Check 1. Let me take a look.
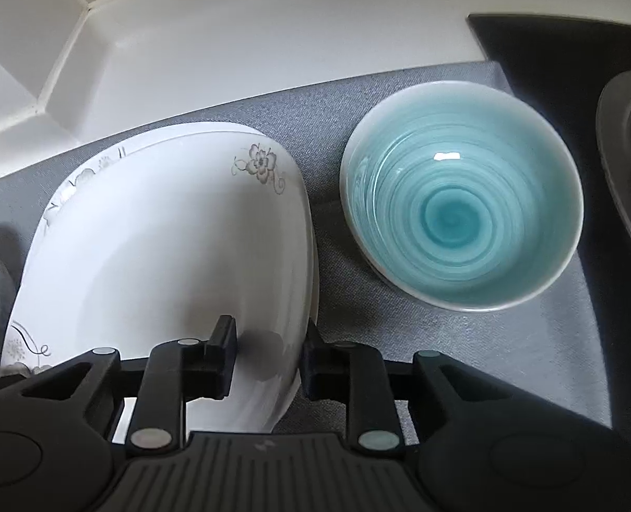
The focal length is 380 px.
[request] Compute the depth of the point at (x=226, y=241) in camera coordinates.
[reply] Approx. 172 mm
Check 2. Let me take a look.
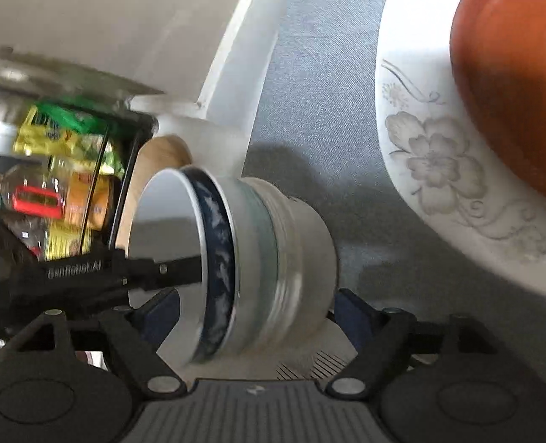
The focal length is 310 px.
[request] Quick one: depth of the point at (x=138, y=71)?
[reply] Approx. 207 mm
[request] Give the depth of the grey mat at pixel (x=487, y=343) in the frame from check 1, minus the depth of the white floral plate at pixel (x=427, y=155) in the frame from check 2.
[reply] 43 mm
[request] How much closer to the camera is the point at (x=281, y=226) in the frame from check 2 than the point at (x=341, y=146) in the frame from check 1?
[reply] 48 mm
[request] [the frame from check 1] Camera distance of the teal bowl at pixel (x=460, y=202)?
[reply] Approx. 199 mm
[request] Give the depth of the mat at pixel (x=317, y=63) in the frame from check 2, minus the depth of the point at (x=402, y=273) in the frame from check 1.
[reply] 43 mm
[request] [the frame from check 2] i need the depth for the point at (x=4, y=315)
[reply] Approx. 132 mm
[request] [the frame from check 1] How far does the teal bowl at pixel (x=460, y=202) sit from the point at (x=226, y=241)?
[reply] Approx. 125 mm
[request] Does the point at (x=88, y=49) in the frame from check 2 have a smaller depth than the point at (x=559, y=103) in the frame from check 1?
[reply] Yes
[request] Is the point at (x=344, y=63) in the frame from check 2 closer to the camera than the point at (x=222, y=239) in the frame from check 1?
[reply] No
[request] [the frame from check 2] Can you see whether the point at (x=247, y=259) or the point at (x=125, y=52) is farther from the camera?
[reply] The point at (x=125, y=52)
